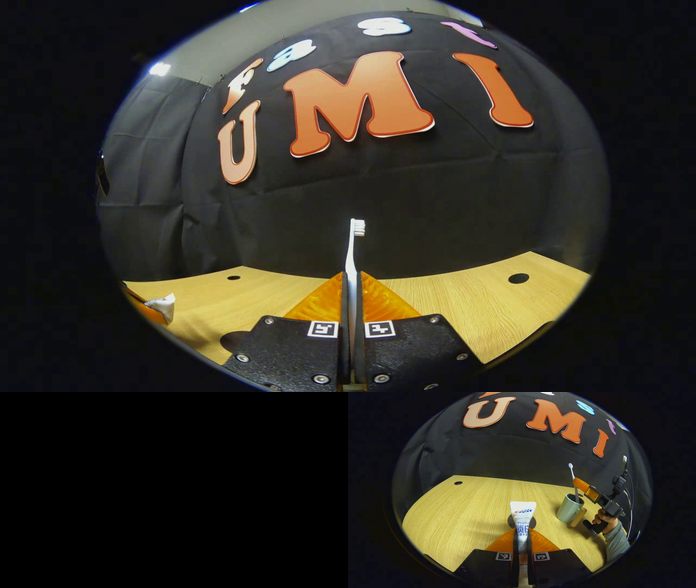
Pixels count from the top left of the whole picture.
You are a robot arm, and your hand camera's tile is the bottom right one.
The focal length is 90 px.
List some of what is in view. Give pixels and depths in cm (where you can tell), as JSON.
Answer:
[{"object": "cup", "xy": [569, 507], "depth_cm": 27.1}, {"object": "toothbrush", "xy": [576, 495]}, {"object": "counter", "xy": [456, 514], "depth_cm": 23.4}, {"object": "toothpaste tube", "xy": [522, 520], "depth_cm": 13.1}]

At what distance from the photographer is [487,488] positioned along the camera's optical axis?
462 millimetres

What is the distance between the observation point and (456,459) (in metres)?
0.464

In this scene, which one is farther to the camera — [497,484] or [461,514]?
[497,484]

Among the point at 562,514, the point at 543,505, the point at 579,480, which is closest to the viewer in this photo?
the point at 579,480

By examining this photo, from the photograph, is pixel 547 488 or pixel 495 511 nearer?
pixel 495 511

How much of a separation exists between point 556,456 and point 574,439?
0.243 metres

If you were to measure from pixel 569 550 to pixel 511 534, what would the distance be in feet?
0.279

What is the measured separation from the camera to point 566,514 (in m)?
0.289

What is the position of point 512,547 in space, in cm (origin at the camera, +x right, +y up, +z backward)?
(-1.1, -7.5, -8.3)

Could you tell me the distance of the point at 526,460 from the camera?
0.569 meters

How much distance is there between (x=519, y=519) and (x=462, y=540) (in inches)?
7.39

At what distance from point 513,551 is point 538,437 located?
0.632 meters

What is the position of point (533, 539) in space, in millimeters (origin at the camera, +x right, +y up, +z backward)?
(15, -75, -106)

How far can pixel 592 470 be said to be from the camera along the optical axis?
646mm

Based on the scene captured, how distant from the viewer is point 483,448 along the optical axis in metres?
0.473

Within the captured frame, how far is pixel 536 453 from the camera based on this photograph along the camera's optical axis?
0.542m

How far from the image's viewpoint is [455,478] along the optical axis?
0.502 m
